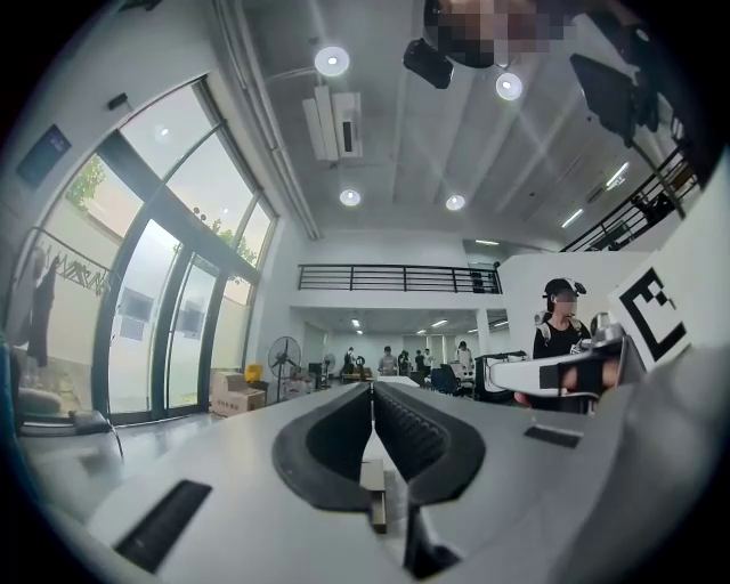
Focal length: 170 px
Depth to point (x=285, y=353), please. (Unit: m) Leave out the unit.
2.74

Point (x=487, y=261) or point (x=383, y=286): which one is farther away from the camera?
point (x=487, y=261)

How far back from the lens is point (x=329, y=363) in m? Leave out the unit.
5.87

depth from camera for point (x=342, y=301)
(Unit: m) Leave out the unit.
4.14

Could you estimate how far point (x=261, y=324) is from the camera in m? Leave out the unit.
3.00

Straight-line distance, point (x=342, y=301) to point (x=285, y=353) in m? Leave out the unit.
1.82

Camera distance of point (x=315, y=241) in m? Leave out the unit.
4.95

